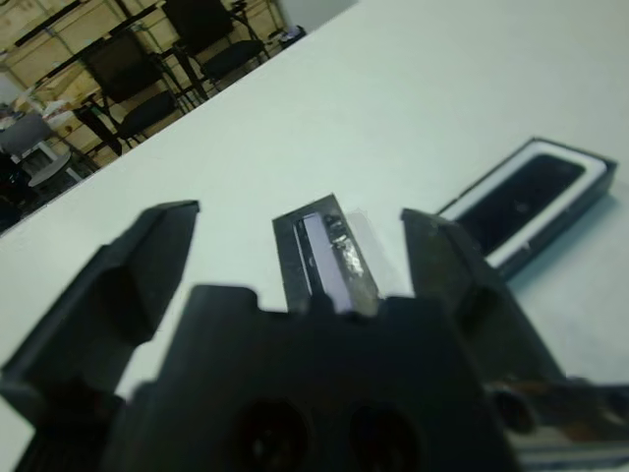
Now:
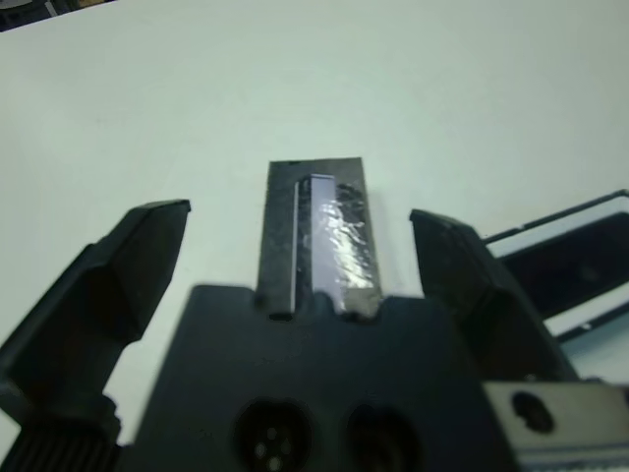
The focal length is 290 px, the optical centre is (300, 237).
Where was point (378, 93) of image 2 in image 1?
[337, 144]
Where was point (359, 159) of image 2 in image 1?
[332, 195]
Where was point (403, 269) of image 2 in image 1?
[392, 258]
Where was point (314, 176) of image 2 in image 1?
[304, 217]
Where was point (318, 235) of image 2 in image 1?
[318, 254]
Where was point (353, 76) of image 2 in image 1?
[315, 140]
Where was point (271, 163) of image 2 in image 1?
[273, 220]
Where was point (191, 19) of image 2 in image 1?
[189, 146]
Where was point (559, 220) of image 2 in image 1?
[487, 180]
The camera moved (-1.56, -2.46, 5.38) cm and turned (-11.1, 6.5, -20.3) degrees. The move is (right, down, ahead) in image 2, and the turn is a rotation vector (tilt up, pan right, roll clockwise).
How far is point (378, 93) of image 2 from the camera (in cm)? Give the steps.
Match in image 1: (337, 144)
Lens distortion: small
Without the rotation = (337, 144) rotated by (11.1, -6.5, 20.3) degrees = (348, 95)
Disparity in x = 348 - 378 = -30 px
Pixels from centre = 348 - 300 = 48 px
Depth = (focal length * move right - pixels from centre * move ahead) / disparity = (290 * (-1.56) - 48 * 5.38) / (-30) = (-452.4 - 258.24) / (-30) = -710.64 / (-30) = 23.7 cm
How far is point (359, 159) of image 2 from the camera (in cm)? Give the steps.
Match in image 1: (332, 195)
Lens distortion: small
Without the rotation = (332, 195) rotated by (11.1, -6.5, 20.3) degrees = (323, 146)
Disparity in x = 323 - 359 = -36 px
Pixels from centre = 323 - 300 = 23 px
Depth = (focal length * move right - pixels from centre * move ahead) / disparity = (290 * (-1.56) - 23 * 5.38) / (-36) = (-452.4 - 123.74) / (-36) = -576.14 / (-36) = 16.0 cm
